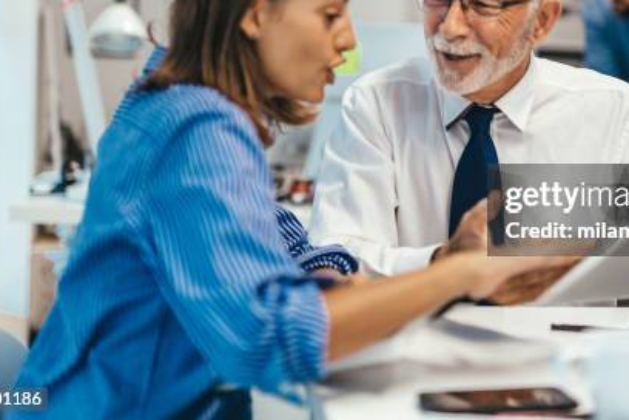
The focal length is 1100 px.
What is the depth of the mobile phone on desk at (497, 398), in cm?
98.9
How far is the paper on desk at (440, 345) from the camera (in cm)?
114.0
